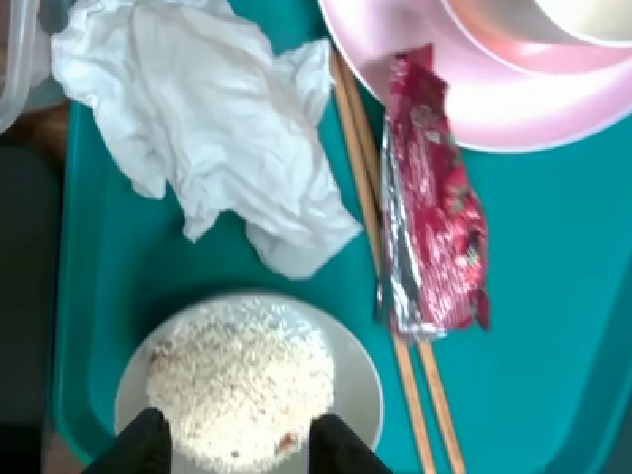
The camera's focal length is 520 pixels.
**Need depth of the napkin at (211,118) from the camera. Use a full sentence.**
The z-distance from the camera to the napkin at (211,118) is 180 mm.

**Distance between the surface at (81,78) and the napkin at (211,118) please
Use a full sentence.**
The segment joining the surface at (81,78) and the napkin at (211,118) has a length of 50 mm.

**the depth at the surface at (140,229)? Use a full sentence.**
The distance from the camera to the surface at (140,229) is 242 mm.

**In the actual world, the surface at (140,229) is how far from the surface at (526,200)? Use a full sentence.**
Going straight from the surface at (140,229) to the surface at (526,200) covers 193 mm.

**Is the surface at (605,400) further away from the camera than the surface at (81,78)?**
yes

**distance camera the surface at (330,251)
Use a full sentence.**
From the lens, the surface at (330,251) is about 246 mm away.

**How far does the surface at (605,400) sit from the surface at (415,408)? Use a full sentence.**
The vector from the surface at (415,408) to the surface at (605,400) has a length of 104 mm.

